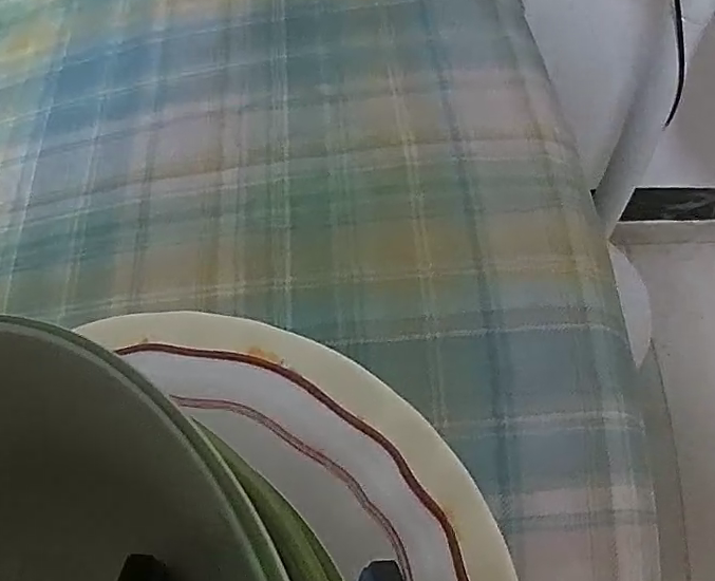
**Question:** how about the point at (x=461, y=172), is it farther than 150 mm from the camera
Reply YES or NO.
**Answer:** YES

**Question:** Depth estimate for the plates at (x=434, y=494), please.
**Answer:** approx. 148 mm

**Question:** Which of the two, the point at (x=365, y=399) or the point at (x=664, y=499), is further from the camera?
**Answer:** the point at (x=664, y=499)

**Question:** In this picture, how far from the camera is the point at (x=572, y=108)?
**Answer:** approx. 817 mm

